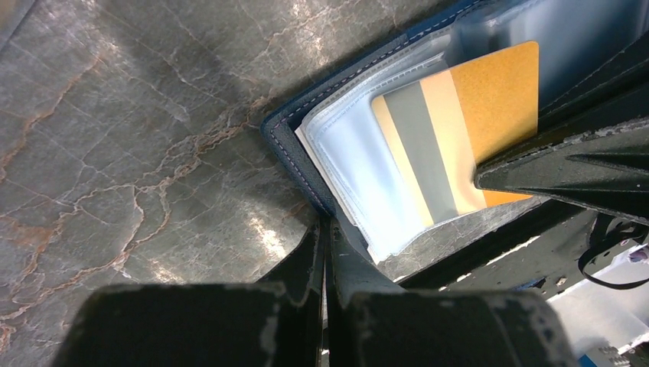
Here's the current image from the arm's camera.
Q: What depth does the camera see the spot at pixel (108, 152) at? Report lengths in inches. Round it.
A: 4
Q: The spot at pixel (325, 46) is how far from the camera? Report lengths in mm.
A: 106
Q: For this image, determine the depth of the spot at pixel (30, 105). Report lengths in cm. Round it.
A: 9
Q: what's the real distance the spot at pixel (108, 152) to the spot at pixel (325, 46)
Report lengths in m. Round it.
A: 0.08
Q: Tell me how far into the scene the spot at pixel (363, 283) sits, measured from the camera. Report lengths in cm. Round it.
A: 8
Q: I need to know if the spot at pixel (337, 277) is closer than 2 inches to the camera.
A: No.
